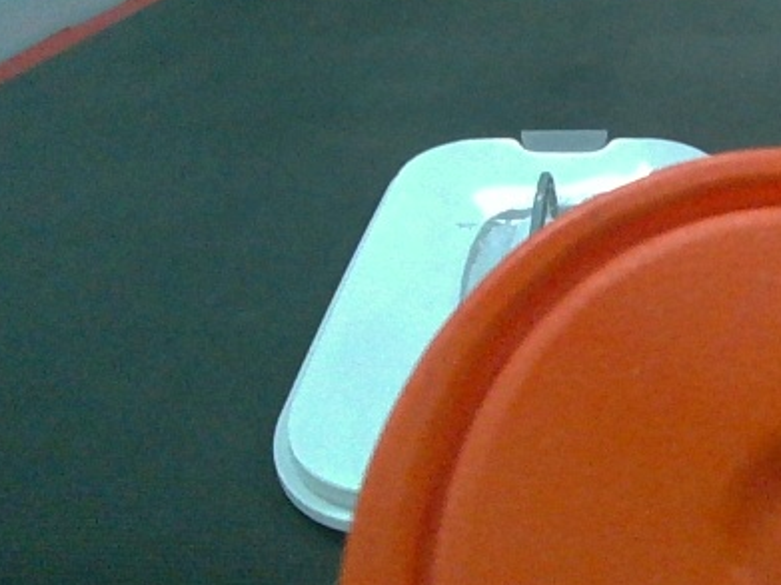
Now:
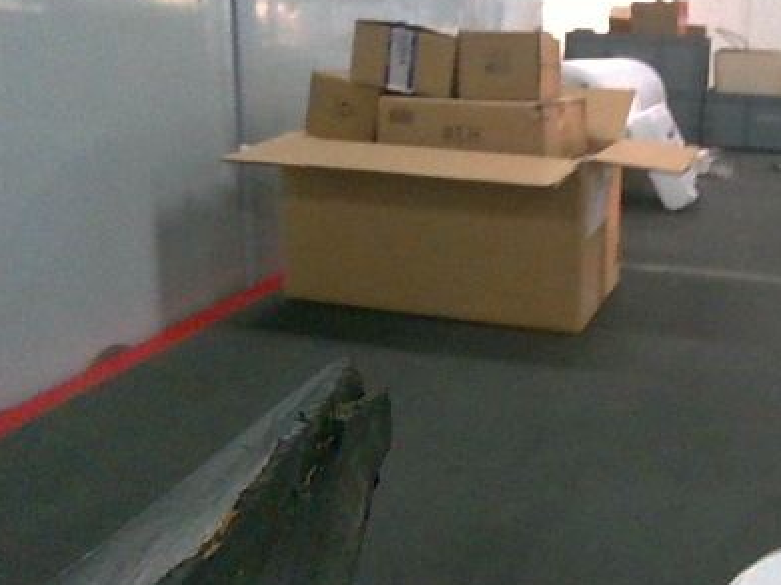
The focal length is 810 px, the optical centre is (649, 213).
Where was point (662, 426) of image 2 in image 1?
[693, 6]
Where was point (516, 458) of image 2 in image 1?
[571, 29]
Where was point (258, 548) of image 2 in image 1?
on the gripper
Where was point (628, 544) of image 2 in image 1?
[692, 69]
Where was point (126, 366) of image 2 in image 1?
out of view
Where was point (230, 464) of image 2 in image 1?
on the gripper
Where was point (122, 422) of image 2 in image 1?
[190, 28]
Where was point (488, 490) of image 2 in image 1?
[556, 47]
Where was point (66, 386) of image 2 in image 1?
[113, 12]
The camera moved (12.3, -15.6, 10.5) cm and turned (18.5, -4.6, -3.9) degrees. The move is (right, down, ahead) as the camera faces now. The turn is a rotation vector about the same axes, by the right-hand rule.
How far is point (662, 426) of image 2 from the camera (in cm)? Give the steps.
Match in image 1: (693, 6)
Lens distortion: small
Corrected for the turn = (693, 6) rotated by (-18.5, 4.6, 3.9) degrees = (762, 277)
Shift in y = 277 - 426 = -149 px
Pixels from centre = 277 - 213 = 64 px
Depth = (focal length * move down - pixels from centre * move ahead) / shift = (810 * (-15.6) - 64 * 10.5) / (-149) = (-12636 - 672) / (-149) = -13308 / (-149) = 89.3 cm
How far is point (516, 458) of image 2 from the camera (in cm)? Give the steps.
Match in image 1: (571, 29)
Lens distortion: small
Corrected for the turn = (571, 29) rotated by (-18.5, 4.6, 3.9) degrees = (641, 291)
Shift in y = 291 - 458 = -167 px
Pixels from centre = 291 - 213 = 78 px
Depth = (focal length * move down - pixels from centre * move ahead) / shift = (810 * (-15.6) - 78 * 10.5) / (-167) = (-12636 - 819) / (-167) = -13455 / (-167) = 80.6 cm
